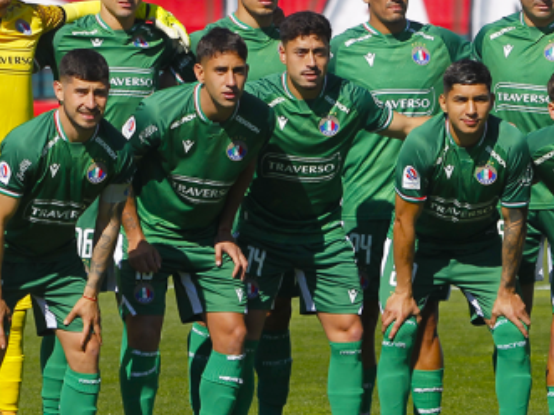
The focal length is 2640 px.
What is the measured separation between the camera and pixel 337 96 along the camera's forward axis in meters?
13.8

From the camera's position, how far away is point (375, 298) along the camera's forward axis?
1557cm

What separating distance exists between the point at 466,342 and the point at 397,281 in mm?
10173

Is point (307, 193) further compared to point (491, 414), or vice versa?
point (491, 414)

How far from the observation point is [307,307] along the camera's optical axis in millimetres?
14151

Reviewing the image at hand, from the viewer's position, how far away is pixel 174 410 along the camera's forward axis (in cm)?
1788

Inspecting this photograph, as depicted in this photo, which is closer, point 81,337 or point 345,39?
point 81,337

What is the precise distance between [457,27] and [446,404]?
101ft

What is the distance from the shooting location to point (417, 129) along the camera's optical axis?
44.1 feet

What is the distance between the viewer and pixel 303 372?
20.9 m

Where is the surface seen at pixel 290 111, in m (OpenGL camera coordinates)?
(0.07, 0.50, -13.74)

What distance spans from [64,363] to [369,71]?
2532 millimetres

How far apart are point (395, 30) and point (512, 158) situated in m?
2.24

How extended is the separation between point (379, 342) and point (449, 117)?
10.2 meters

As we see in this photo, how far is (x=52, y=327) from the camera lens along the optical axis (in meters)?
12.9

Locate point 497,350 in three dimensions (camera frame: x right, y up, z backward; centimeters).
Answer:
(114, -74, -1370)

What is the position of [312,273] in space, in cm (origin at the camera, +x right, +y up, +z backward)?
(19, -35, -1402)

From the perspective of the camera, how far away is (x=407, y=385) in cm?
1376

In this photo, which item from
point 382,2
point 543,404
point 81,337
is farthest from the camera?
point 543,404

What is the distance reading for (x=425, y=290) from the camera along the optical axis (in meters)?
14.1

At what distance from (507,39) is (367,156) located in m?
1.10

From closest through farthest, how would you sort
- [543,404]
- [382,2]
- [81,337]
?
[81,337]
[382,2]
[543,404]
